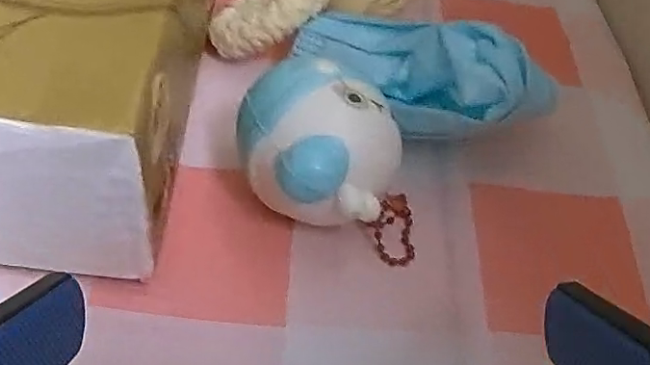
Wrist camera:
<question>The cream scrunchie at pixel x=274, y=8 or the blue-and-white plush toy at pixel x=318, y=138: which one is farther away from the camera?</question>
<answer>cream scrunchie</answer>
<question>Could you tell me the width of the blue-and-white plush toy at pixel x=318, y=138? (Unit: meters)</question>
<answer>0.048</answer>
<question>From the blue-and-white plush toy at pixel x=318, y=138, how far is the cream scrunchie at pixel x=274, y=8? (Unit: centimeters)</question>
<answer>7.9</answer>
